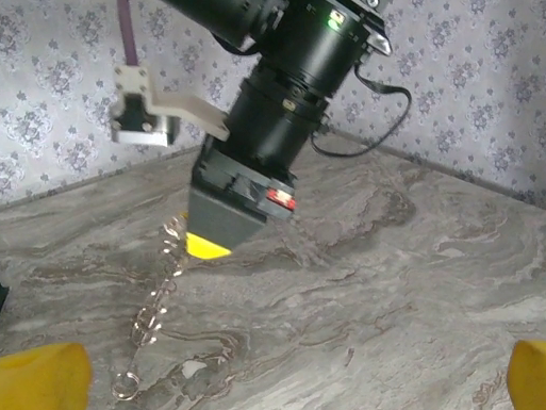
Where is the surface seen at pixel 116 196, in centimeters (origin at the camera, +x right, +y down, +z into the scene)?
(-24.2, -1.3, 65.7)

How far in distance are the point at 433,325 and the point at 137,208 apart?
437 mm

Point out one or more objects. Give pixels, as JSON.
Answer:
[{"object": "keyring", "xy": [156, 294]}]

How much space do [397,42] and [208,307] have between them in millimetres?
661

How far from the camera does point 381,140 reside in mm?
938

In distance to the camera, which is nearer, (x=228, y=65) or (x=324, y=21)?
(x=324, y=21)

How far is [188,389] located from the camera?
0.366 metres

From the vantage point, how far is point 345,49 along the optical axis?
0.825 feet

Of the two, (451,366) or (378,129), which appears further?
(378,129)

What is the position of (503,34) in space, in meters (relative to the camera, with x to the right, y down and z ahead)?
(0.393, -0.290, 0.690)

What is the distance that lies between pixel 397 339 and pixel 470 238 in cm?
24.1

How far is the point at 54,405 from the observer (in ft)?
0.274

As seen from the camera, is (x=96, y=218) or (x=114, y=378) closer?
(x=114, y=378)

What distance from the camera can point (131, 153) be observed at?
76.7cm

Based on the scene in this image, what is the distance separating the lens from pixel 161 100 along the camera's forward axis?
270 mm

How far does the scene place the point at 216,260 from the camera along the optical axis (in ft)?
1.719

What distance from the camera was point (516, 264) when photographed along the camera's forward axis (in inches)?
20.73

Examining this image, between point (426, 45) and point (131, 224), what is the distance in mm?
628
